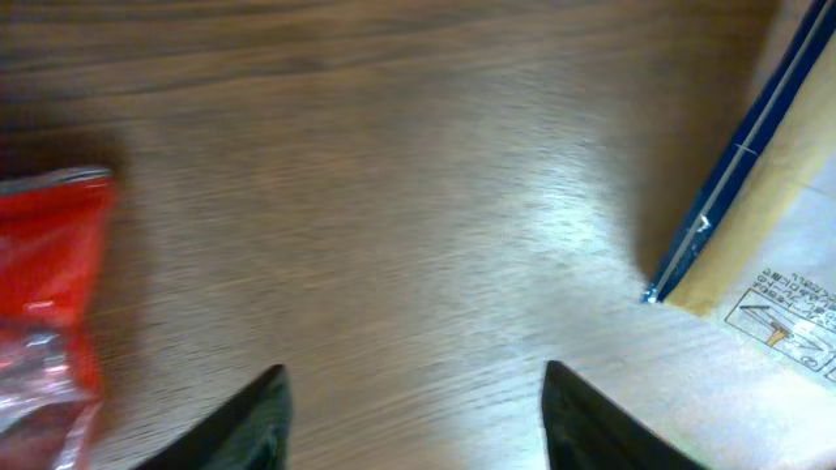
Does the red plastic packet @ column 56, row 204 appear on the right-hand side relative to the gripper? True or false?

False.

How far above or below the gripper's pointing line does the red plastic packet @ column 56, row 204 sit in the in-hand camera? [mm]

Nudge it 37 mm up.

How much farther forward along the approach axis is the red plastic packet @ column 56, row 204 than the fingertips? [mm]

About 16 mm, forward only.

